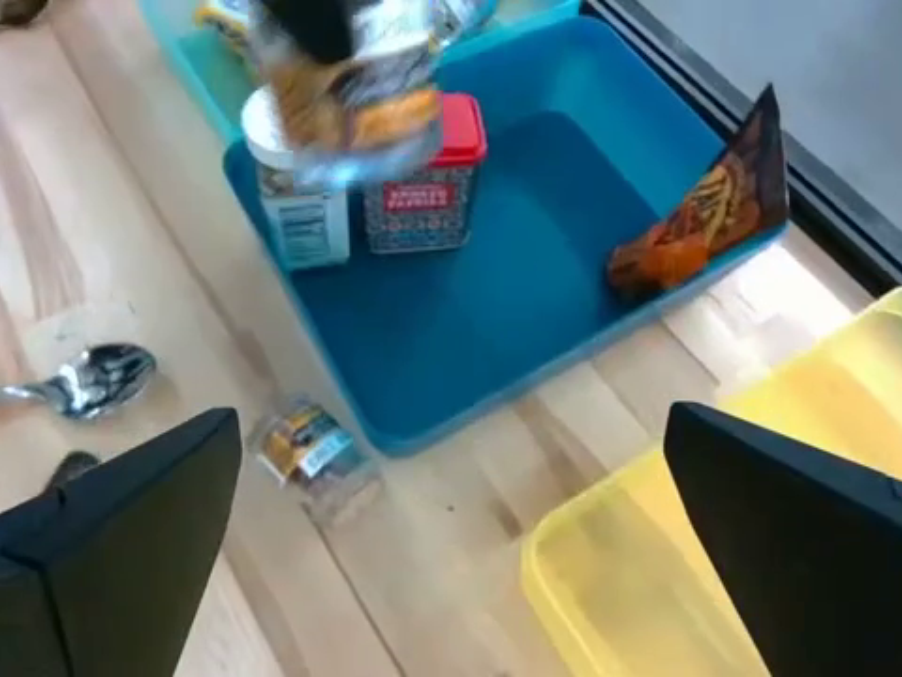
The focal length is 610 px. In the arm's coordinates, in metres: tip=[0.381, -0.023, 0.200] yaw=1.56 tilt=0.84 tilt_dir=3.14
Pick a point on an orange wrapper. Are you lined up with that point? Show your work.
Orange wrapper: pixel (698, 207)
Spot straight below the gripper: (436, 573)
Offset right in the picture: about 0.136 m
Offset up in the picture: about 0.168 m
Picture right, in the arm's axes = (cos(yaw), sin(yaw)) = (cos(1.56), sin(1.56)) = (0.011, 1.000)
Picture up, in the arm's axes = (-sin(yaw), cos(yaw)) = (-1.000, 0.011)
Move = offset right * picture right + offset up * picture up = 0.136 * (0.011, 1.000) + 0.168 * (-1.000, 0.011) = (-0.167, 0.138) m
Goal = tip + move = (0.381, -0.023) + (-0.167, 0.138) = (0.214, 0.115) m
Length of the move = sqrt((-0.167)^2 + 0.138^2) = 0.217 m
Lined up (within 0.02 m)? 0.217 >= 0.02, so no
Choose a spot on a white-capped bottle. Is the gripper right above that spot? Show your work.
White-capped bottle: pixel (297, 215)
Spot straight below the gripper: (436, 573)
Offset right in the picture: about -0.069 m
Offset up in the picture: about 0.162 m
Picture right, in the arm's axes = (cos(yaw), sin(yaw)) = (cos(1.56), sin(1.56)) = (0.011, 1.000)
Picture up, in the arm's axes = (-sin(yaw), cos(yaw)) = (-1.000, 0.011)
Move = offset right * picture right + offset up * picture up = -0.069 * (0.011, 1.000) + 0.162 * (-1.000, 0.011) = (-0.163, -0.067) m
Goal = tip + move = (0.381, -0.023) + (-0.163, -0.067) = (0.218, -0.090) m
Length of the move = sqrt((-0.163)^2 + (-0.067)^2) = 0.176 m
Lined up (within 0.02 m)? 0.176 >= 0.02, so no
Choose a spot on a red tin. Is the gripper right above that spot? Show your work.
Red tin: pixel (427, 185)
Spot straight below the gripper: (436, 573)
Offset right in the picture: about -0.003 m
Offset up in the picture: about 0.184 m
Picture right, in the arm's axes = (cos(yaw), sin(yaw)) = (cos(1.56), sin(1.56)) = (0.011, 1.000)
Picture up, in the arm's axes = (-sin(yaw), cos(yaw)) = (-1.000, 0.011)
Move = offset right * picture right + offset up * picture up = -0.003 * (0.011, 1.000) + 0.184 * (-1.000, 0.011) = (-0.184, -0.001) m
Goal = tip + move = (0.381, -0.023) + (-0.184, -0.001) = (0.197, -0.024) m
Length of the move = sqrt((-0.184)^2 + (-0.001)^2) = 0.184 m
Lined up (within 0.02 m)? 0.184 >= 0.02, so no
